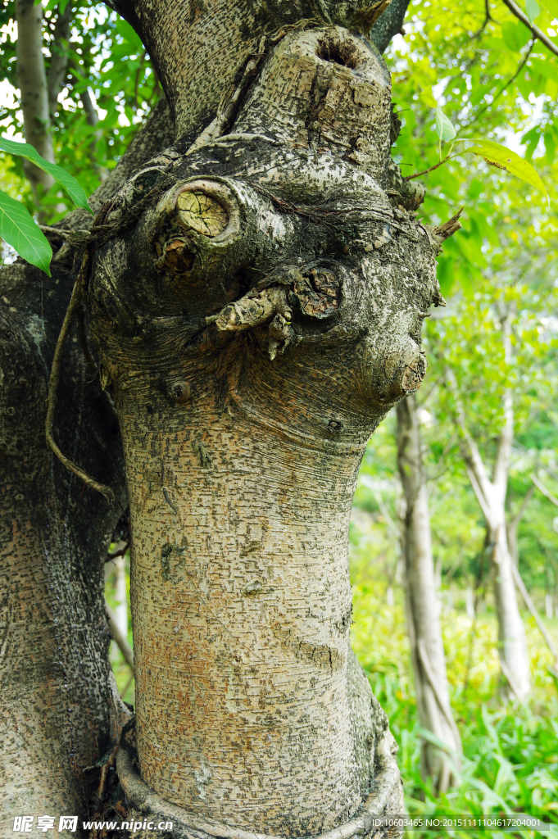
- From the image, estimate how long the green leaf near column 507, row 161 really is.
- 0.105 m
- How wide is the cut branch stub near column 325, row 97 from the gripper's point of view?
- 0.181 m
